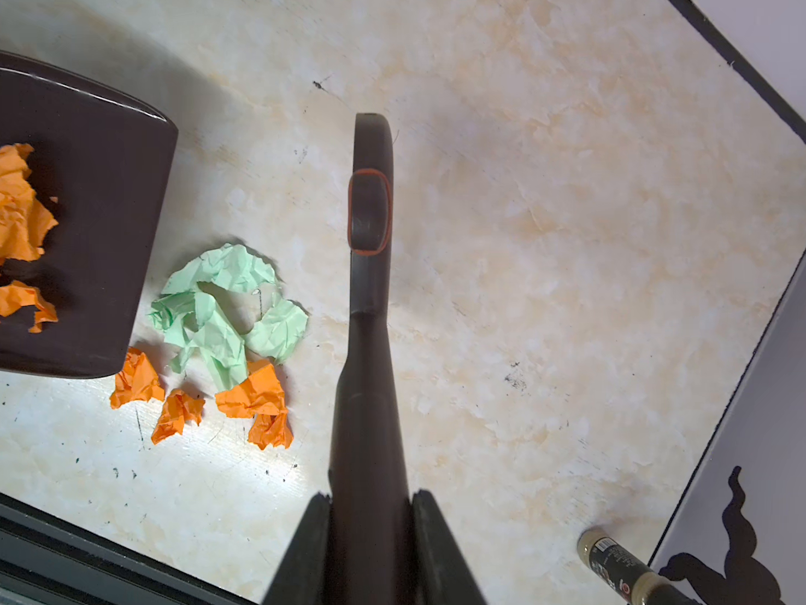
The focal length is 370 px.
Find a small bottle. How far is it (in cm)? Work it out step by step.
Pixel: (623, 570)
Edges: (629, 604), (657, 574)
Span in the image = √((657 - 629)² + (604 - 574)²) = 41 px
Actual span ≈ 3.7 cm
Distance from the camera = focal length · actual span / span in the image = 370 · 3.7 / 41 = 33.4 cm
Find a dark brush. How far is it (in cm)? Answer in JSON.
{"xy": [370, 217], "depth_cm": 15.9}
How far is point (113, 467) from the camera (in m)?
0.31
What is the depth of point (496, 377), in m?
0.38
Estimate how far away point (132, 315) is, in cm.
27.3
